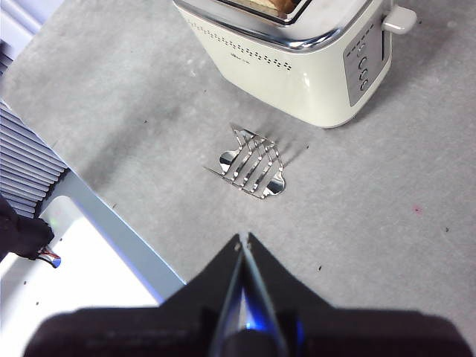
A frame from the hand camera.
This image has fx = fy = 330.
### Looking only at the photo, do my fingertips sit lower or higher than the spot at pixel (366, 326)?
The fingertips are higher in the photo.

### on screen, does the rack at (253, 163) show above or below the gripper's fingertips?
The rack at (253, 163) appears above the gripper's fingertips in the camera image.

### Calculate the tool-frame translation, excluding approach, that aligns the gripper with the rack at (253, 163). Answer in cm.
It's 1.4 centimetres to the right and 8.8 centimetres down in the gripper's frame.

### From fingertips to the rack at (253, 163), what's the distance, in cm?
About 37.3 centimetres from the rack at (253, 163).

